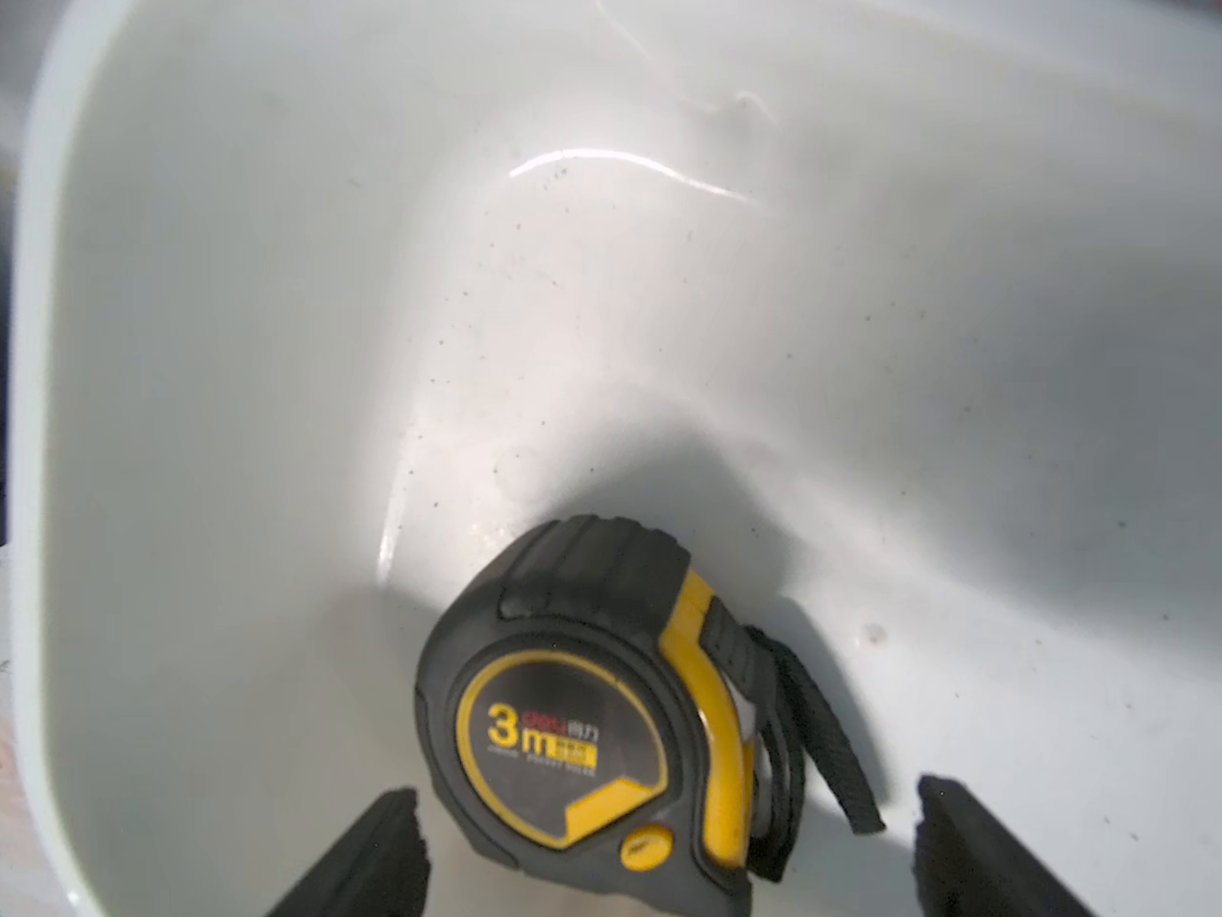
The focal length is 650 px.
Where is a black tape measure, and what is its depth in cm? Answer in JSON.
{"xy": [621, 723], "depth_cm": 10.7}
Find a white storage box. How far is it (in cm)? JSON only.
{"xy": [576, 178], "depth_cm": 11.8}
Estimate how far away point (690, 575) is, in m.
0.12
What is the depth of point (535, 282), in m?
0.13
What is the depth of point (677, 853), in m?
0.11
